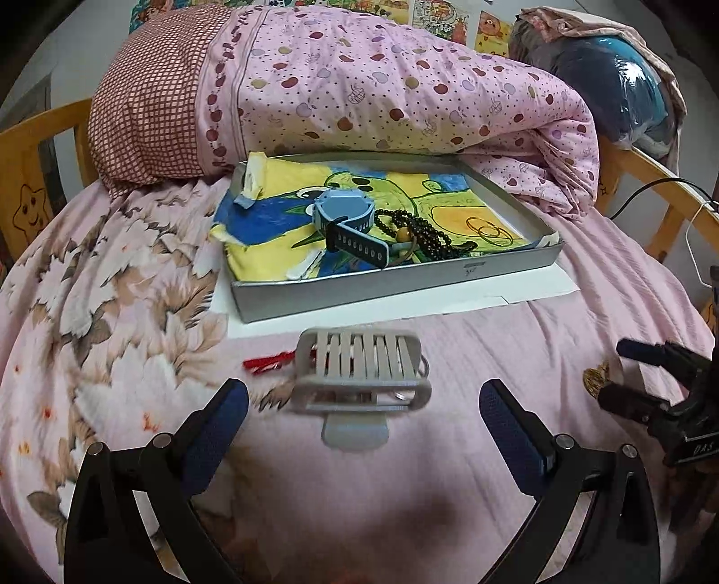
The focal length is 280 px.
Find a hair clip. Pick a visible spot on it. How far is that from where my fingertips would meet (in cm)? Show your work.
Where the fingertips would meet: pixel (360, 374), depth: about 13.1 cm
Hair clip: pixel (360, 378), depth: about 10.4 cm
Ahead = object depth - fingertip depth = 10.4 - 13.1 = -2.7 cm
Right of the fingertips: about 0.0 cm
Down from the fingertips: about -0.6 cm
Total distance = sqrt(ahead^2 + right^2 + down^2) = sqrt((-2.7)^2 + 0.0^2 + (-0.6)^2) = 2.8 cm
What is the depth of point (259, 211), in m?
0.273
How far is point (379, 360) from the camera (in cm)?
11.0
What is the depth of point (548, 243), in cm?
23.0
